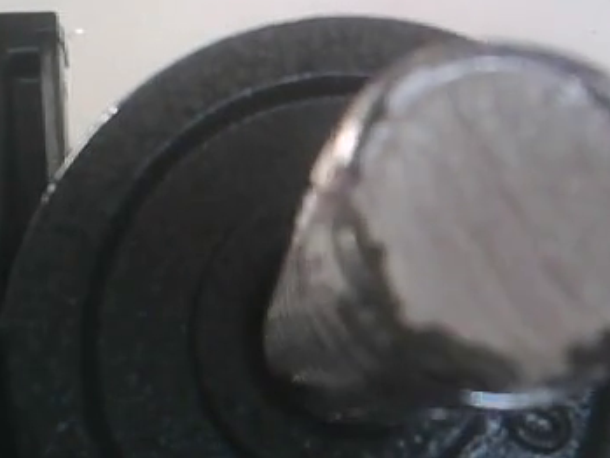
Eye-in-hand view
Quick one: depth of pixel (x=32, y=282) in millimeters? -> ~100 mm
Using depth, how far is pixel (x=285, y=65) from pixel (x=254, y=126) in millimeters? -> ~9 mm
Distance from camera: which is greater, pixel (x=602, y=46) or pixel (x=285, y=65)? -> pixel (x=602, y=46)
Determine whether pixel (x=306, y=63) is positioned at a distance of less than 200 mm from the camera. -> yes
What's the as-the-crow-flies distance from pixel (x=602, y=46) to pixel (x=451, y=434) in millimeters? -> ~158 mm
Pixel (x=451, y=434) — depth in millimeters? -> ~98 mm
How far does pixel (x=86, y=275) lie from the point of view of this shot in millimeters? -> ~100 mm
